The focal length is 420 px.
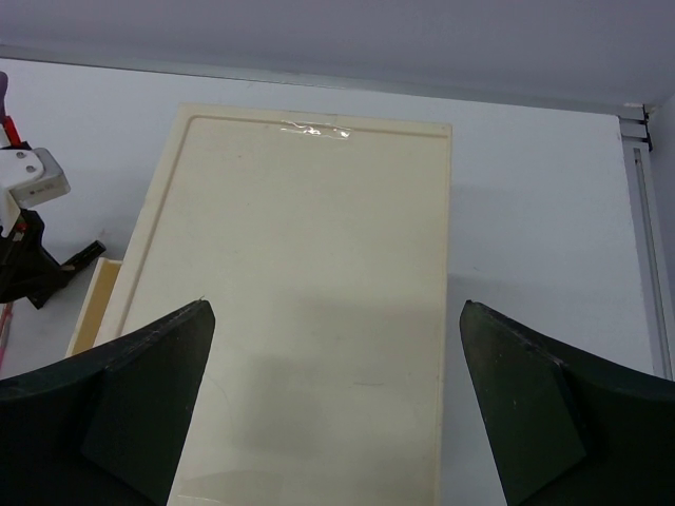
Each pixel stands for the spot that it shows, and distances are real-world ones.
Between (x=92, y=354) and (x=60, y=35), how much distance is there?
693 millimetres

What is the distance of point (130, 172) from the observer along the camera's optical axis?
524 millimetres

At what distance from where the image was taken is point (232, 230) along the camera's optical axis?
22.5 cm

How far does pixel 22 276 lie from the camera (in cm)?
39.3

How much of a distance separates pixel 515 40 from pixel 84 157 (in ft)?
1.829

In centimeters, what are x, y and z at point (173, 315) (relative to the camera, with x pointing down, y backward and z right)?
(1.9, -12.5, -4.8)

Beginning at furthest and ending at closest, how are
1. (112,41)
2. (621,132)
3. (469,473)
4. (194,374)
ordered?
(112,41), (621,132), (469,473), (194,374)

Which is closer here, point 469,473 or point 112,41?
point 469,473

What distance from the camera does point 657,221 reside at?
1.618 ft

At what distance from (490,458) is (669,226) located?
35.1 centimetres

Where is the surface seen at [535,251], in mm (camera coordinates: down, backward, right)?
(0, -466, 227)

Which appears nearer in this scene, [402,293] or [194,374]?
[194,374]

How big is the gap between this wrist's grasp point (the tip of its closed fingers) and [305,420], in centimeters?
6.9

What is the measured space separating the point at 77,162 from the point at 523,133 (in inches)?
22.65

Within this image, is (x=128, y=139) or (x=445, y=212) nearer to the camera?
(x=445, y=212)

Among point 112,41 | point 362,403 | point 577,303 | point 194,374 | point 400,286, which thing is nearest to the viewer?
point 194,374

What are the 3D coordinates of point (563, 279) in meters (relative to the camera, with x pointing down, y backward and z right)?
(0.031, -0.452, 0.252)

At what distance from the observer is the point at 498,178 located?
1.652 ft

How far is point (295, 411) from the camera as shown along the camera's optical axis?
0.621 feet

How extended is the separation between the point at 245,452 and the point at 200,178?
14.6 centimetres

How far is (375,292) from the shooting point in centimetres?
20.9

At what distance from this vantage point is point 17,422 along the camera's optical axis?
6.0cm

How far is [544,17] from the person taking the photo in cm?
45.8

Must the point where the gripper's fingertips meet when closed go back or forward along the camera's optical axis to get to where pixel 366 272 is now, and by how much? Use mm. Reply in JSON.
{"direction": "forward", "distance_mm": 64}

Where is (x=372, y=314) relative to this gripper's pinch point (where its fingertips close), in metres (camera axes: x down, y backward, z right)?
(0.010, -0.056, 0.019)

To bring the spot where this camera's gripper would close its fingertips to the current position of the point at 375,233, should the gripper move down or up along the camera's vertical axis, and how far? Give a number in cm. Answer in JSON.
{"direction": "up", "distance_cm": 3.0}

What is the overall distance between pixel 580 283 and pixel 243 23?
51.2 centimetres
